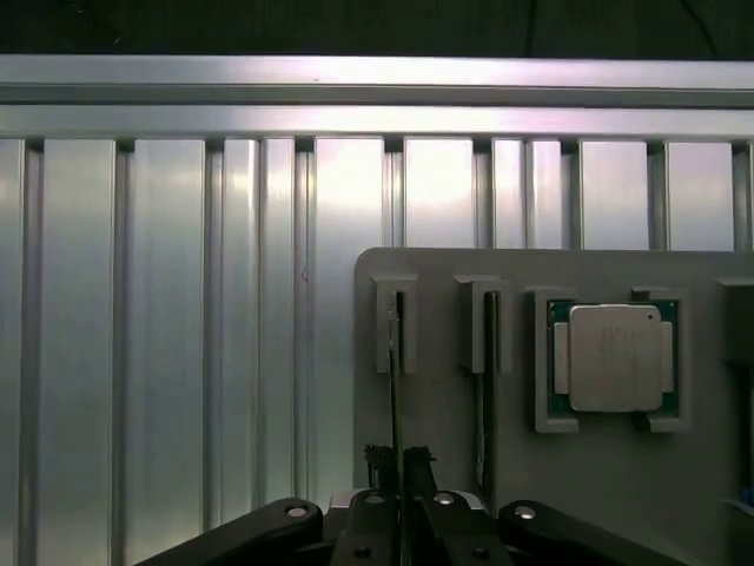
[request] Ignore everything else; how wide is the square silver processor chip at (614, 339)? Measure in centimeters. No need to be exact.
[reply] around 4cm
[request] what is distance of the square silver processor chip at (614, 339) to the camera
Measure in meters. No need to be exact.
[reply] around 0.19m
